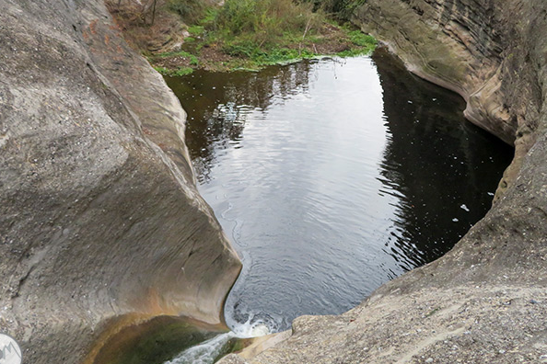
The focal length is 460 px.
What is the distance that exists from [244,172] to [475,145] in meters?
6.77

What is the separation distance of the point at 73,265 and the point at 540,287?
4.50 metres

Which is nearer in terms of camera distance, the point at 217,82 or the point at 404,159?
the point at 404,159

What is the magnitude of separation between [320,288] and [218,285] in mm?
1766

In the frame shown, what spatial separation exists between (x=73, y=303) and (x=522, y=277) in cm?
459

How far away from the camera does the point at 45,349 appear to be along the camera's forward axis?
3.75 meters

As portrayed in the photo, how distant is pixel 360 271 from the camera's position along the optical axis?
8339mm

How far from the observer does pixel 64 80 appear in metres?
5.06

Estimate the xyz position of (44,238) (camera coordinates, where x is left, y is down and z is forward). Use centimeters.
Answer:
(204, 50, 411)

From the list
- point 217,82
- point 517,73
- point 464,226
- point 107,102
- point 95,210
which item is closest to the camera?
point 95,210

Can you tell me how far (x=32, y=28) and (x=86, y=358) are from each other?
3.75 m

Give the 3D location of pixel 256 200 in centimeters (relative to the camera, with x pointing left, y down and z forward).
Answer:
(38, 42, 1022)

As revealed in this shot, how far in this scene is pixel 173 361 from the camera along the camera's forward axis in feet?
17.9

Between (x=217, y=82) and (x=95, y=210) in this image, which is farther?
(x=217, y=82)

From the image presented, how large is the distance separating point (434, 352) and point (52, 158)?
367 centimetres

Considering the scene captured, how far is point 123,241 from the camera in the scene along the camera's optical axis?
512cm

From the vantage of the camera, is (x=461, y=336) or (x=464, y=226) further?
(x=464, y=226)

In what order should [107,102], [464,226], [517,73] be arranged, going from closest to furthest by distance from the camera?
[107,102] → [464,226] → [517,73]

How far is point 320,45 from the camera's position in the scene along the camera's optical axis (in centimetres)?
2298

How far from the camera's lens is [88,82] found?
5.47m

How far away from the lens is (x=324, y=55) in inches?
857

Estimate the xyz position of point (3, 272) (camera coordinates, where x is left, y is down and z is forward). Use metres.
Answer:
(2.17, 0.73, 3.70)

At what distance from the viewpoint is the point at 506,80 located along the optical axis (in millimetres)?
12298
